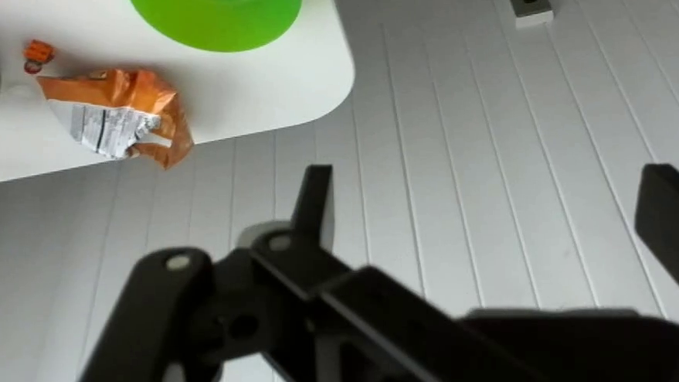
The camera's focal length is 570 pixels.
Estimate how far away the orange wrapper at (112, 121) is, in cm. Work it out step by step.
Physical span ≈ 8.1 cm
Opposite edges: (106, 155), (122, 69)
Span in pixels = √((122 − 106)² + (155 − 69)²) = 87 px
Distance = focal length × physical span / span in pixels = 570 × 8.1 / 87 = 53.1 cm
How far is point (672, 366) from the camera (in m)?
0.083
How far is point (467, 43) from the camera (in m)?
1.199
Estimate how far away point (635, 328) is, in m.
0.092
